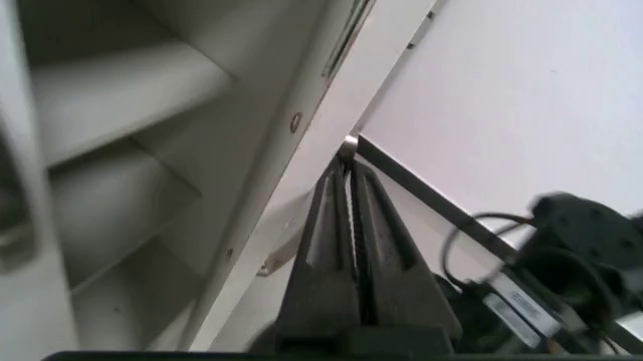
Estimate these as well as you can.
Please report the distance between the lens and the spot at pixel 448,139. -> 107.9 centimetres.
